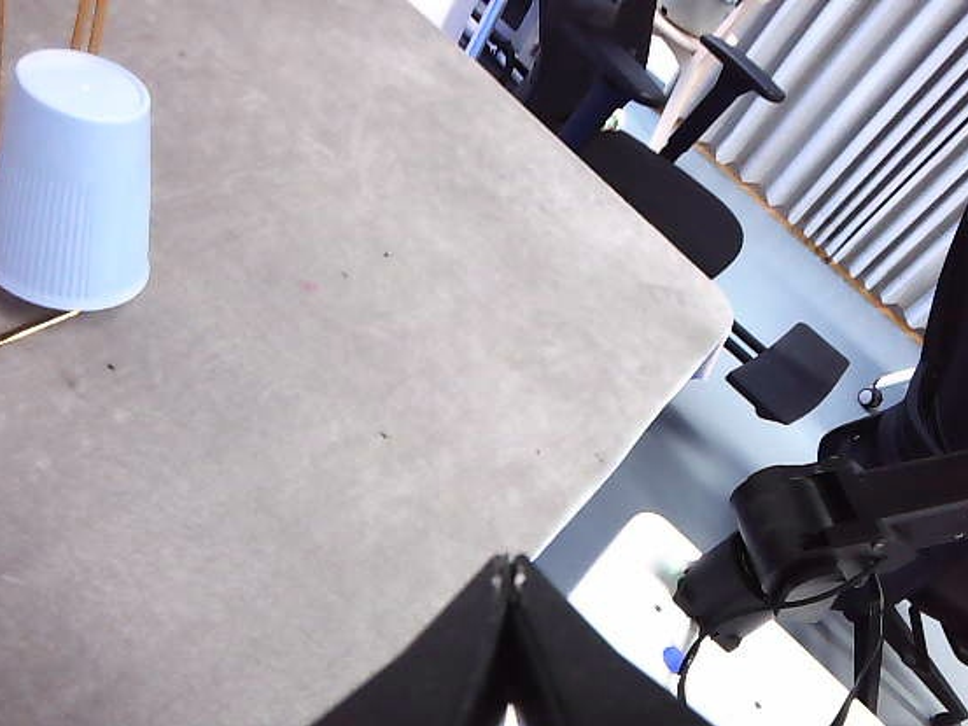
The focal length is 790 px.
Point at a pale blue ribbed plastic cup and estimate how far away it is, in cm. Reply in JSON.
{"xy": [65, 228], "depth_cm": 40.0}
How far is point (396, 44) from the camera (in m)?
0.892
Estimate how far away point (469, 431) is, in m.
0.577
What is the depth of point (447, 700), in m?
0.085
